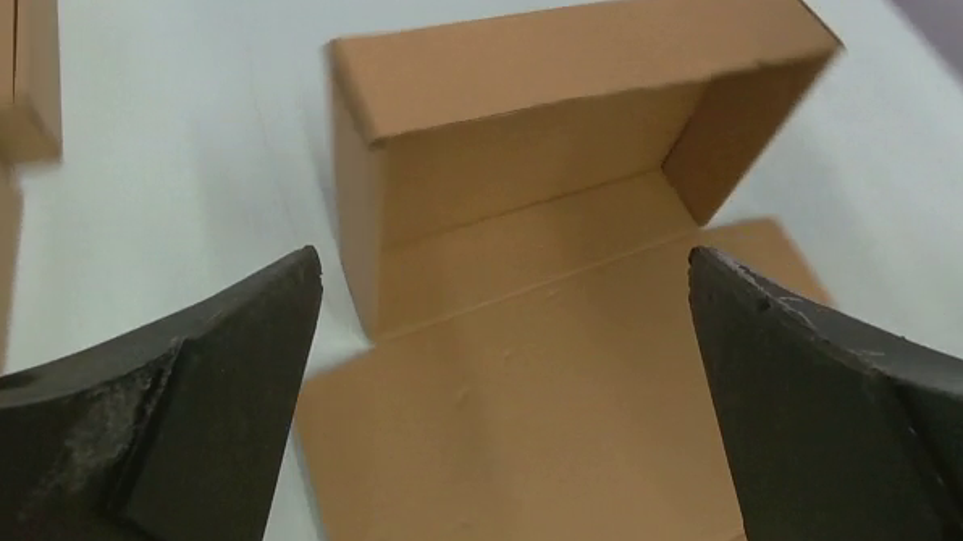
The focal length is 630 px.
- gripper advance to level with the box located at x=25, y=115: 180 mm.
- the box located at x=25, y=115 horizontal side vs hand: Left.
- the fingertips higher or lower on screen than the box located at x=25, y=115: Lower.
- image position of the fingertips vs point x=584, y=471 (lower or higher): Higher.
